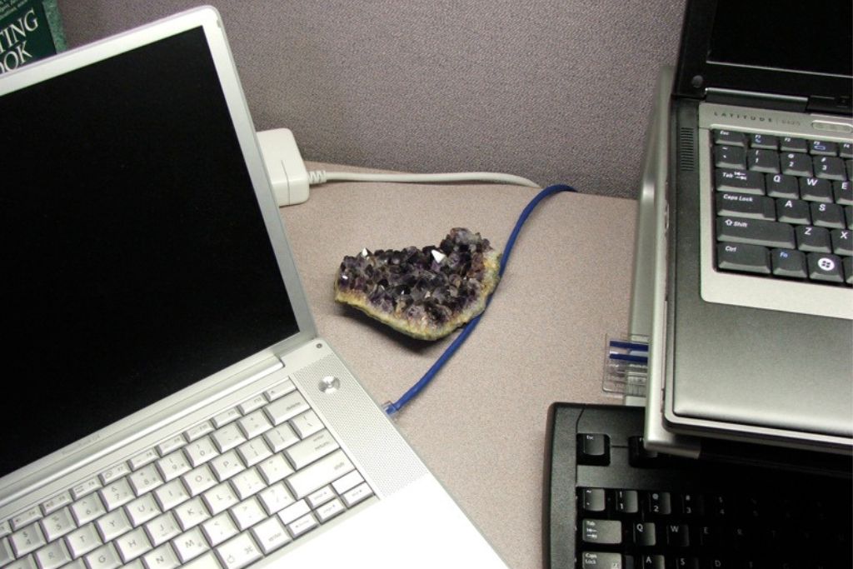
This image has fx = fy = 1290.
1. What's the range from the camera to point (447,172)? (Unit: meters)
1.017
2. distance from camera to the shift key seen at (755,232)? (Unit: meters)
0.780
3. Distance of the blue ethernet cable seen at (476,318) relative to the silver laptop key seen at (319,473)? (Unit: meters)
0.181
